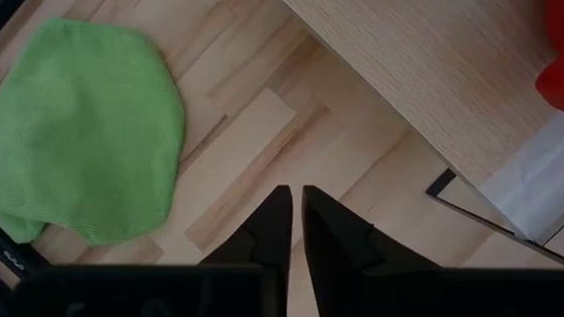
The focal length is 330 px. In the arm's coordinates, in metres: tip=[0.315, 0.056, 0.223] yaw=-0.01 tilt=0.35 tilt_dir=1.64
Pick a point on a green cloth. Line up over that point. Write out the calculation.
Green cloth: at (69, 164)
Where the gripper would land: (286, 166)
Offset right in the picture ≈ -0.205 m
Offset up in the picture ≈ 0.004 m
Picture right, in the arm's axes = (cos(yaw), sin(yaw)) = (cos(-0.01), sin(-0.01)) = (1.000, -0.010)
Picture up, in the arm's axes = (-sin(yaw), cos(yaw)) = (0.010, 1.000)
Move = offset right * picture right + offset up * picture up = -0.205 * (1.000, -0.010) + 0.004 * (0.010, 1.000) = (-0.205, 0.006) m
Target = tip + move = (0.315, 0.056) + (-0.205, 0.006) = (0.110, 0.062) m
Length of the move = sqrt((-0.205)^2 + 0.006^2) = 0.205 m
Lined up before the move (within 0.02 m)? 0.205 >= 0.02, so no
